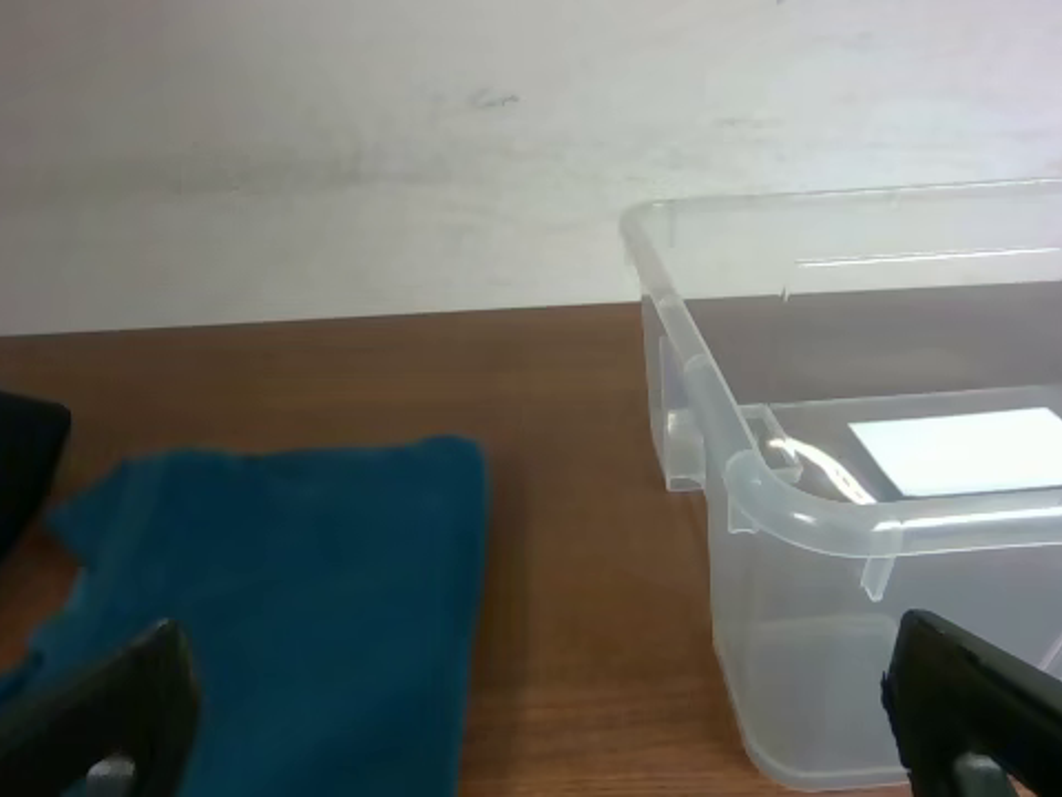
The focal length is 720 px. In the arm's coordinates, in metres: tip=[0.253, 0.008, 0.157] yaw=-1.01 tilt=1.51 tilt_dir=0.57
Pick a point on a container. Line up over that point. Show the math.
Container: at (976, 308)
Going straight down, the gripper lands: below the picture
Error right in the picture ≈ 0.254 m
Error up in the picture ≈ 0.339 m
Picture right, in the arm's axes = (cos(yaw), sin(yaw)) = (cos(-1.01), sin(-1.01)) = (0.532, -0.847)
Picture up, in the arm's axes = (-sin(yaw), cos(yaw)) = (0.847, 0.532)
Move = error right · picture right + error up · picture up = 0.254 · (0.532, -0.847) + 0.339 · (0.847, 0.532) = (0.422, -0.035) m
Target = tip + move = (0.253, 0.008) + (0.422, -0.035) = (0.675, -0.027) m
Distance to move = √(0.422² + (-0.035)²) = 0.423 m
Lined up before the move (within 0.02 m)? 0.423 ≥ 0.02, so no
